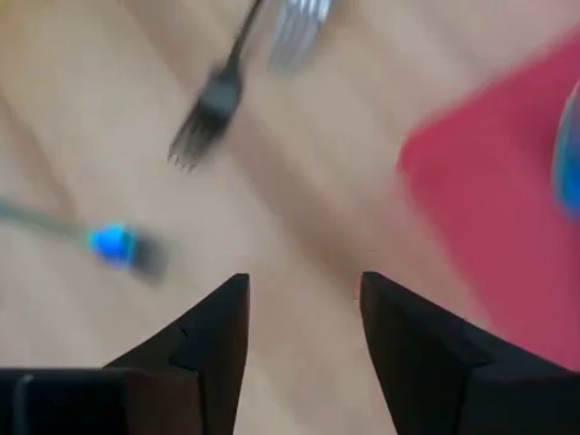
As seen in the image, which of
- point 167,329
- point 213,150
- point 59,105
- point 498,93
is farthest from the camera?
point 59,105

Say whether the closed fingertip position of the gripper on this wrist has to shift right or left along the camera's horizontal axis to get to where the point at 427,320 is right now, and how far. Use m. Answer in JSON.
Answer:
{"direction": "right", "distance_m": 0.021}

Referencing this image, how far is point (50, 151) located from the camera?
0.275 metres

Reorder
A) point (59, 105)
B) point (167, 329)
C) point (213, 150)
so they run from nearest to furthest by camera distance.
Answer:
point (167, 329), point (213, 150), point (59, 105)

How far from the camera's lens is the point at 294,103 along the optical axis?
0.242 m

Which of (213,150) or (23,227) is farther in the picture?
(23,227)

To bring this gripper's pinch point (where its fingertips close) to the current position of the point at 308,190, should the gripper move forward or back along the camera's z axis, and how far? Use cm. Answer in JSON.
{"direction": "forward", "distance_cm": 13.1}

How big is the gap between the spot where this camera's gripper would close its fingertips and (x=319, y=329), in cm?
14.0

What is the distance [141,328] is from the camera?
0.861 feet

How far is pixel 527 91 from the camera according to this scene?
0.218 meters

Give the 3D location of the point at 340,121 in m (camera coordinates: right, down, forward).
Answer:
(0.030, -0.058, 0.237)

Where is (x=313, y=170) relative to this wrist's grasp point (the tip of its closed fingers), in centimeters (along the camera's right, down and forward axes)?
(0.8, -4.7, 13.1)

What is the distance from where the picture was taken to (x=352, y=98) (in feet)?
0.772

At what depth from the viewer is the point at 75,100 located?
0.887 ft

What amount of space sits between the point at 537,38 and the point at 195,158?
0.208 m

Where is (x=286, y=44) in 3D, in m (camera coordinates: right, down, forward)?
(-0.002, -0.107, 0.242)

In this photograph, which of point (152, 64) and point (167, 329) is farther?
point (152, 64)

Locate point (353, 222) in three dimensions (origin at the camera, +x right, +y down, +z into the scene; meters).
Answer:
(0.038, 0.003, 0.236)

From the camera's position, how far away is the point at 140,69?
26.1cm

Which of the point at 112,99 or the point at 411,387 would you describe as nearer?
the point at 411,387

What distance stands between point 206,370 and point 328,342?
18.9cm

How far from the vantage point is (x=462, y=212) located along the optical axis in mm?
225

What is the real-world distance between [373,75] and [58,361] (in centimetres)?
29.1

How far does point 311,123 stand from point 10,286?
252 mm

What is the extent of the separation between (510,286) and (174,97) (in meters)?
0.233

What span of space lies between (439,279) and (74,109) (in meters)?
0.267

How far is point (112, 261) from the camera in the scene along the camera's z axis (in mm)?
264
